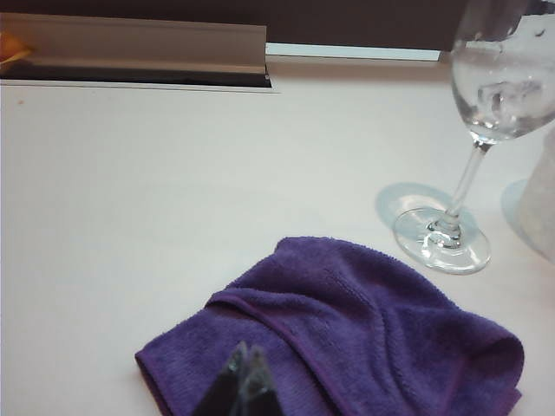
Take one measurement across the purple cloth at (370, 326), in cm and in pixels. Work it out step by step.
True size: about 17.2 cm
Edges: (175, 326), (500, 326)
Size in the image = 500 - 175 = 325 px
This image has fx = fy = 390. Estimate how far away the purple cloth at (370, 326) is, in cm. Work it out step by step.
Depth = focal length * true size / size in the image = 390 * 17.2 / 325 = 20.6 cm
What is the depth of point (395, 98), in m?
0.525
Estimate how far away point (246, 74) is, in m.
0.541
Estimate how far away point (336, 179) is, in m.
0.362
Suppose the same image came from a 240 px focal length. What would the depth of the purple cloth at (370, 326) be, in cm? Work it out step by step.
Depth = focal length * true size / size in the image = 240 * 17.2 / 325 = 12.7 cm
